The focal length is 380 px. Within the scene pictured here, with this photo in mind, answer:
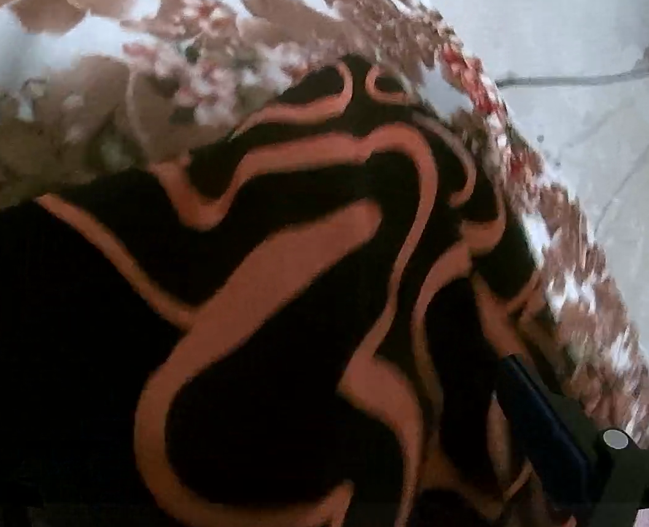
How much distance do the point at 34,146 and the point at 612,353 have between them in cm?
96.7

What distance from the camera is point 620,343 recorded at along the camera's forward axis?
665 millimetres

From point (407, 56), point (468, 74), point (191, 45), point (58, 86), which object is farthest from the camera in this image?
point (468, 74)

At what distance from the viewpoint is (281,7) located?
0.854 feet

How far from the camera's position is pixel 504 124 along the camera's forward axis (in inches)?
23.09

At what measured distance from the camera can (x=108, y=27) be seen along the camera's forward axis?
0.422 feet

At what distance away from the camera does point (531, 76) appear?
583 millimetres

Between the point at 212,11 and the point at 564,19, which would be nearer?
the point at 212,11

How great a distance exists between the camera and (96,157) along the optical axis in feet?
0.364

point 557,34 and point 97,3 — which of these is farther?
point 557,34

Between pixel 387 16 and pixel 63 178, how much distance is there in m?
0.497

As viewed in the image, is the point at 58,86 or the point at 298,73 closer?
the point at 58,86

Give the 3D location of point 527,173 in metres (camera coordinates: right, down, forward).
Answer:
(0.361, -0.161, 0.591)

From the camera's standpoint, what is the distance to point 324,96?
13.9 cm

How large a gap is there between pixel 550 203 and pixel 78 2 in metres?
0.726

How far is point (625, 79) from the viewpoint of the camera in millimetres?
490

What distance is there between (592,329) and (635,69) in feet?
1.716

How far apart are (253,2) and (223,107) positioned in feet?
0.449

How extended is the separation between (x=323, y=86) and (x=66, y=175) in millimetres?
104

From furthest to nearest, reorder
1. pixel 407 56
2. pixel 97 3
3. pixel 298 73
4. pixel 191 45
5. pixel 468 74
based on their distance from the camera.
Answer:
pixel 468 74 > pixel 407 56 > pixel 298 73 > pixel 191 45 > pixel 97 3

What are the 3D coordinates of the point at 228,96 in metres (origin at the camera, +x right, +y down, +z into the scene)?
(-0.049, -0.083, 0.171)

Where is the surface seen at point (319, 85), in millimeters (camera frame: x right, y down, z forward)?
(-3, -73, 143)

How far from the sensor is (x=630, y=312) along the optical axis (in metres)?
0.715
